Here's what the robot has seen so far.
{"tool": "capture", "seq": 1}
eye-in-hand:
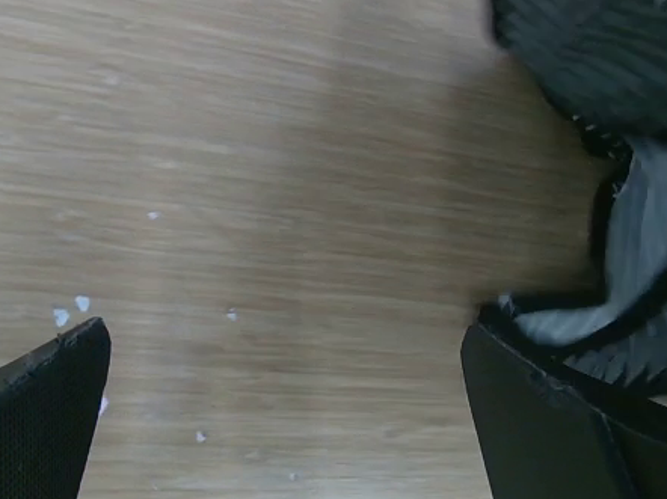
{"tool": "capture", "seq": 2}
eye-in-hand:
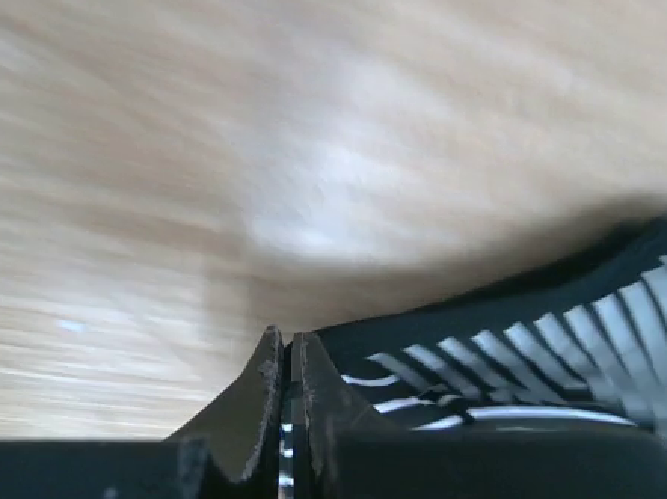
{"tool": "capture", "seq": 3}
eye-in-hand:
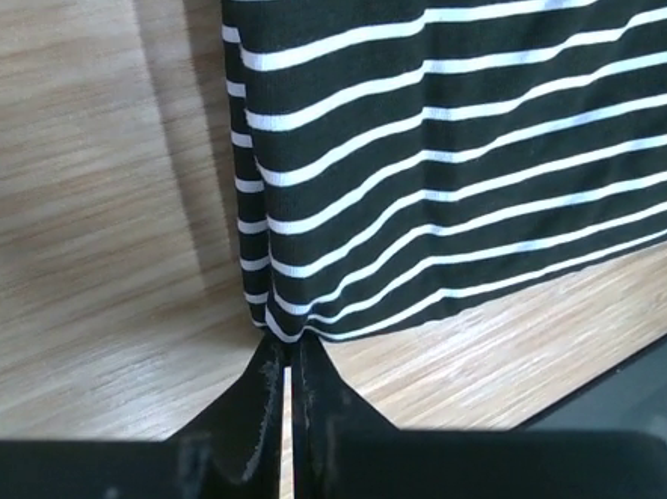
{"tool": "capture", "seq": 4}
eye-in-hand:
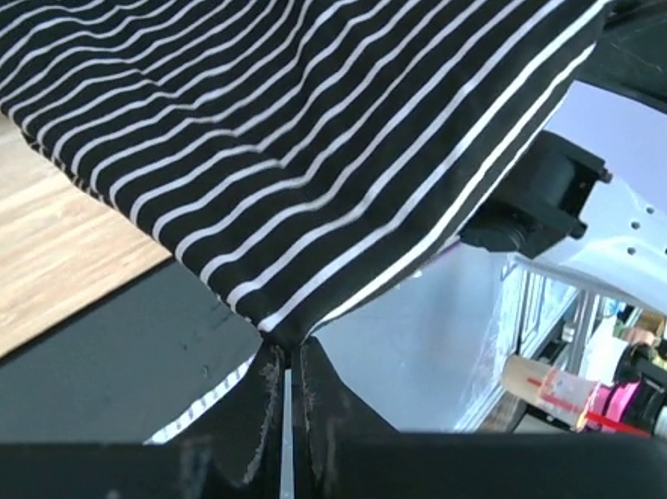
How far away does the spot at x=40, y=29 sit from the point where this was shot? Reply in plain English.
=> About 8.0 inches from the camera.
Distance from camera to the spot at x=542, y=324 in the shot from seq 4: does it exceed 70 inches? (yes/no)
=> no
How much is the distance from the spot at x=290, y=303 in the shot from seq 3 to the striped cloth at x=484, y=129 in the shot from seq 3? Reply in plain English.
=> Estimated: 2.2 inches.
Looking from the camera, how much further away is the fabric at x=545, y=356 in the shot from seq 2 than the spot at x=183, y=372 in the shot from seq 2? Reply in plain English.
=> Approximately 1.2 inches.
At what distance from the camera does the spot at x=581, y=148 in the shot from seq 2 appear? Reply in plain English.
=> About 7.6 inches from the camera.
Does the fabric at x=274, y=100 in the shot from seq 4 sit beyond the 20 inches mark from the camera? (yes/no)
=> no
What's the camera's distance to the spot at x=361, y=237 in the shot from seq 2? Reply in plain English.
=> Somewhere near 7.1 inches.
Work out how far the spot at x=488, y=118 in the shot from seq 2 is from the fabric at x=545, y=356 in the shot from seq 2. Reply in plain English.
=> Approximately 3.5 inches.
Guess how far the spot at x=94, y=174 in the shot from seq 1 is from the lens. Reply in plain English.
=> 10.6 inches from the camera.
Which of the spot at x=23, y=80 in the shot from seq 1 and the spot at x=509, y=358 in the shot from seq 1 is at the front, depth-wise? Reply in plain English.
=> The closer one is the spot at x=509, y=358 in the shot from seq 1.
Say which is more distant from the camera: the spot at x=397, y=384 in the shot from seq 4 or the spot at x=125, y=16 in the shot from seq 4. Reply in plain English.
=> The spot at x=397, y=384 in the shot from seq 4 is deeper.
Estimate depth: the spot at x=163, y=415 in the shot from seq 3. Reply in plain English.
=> Approximately 5.6 inches.
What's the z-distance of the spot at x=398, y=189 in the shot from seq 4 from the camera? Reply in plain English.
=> It's about 6.2 inches away.
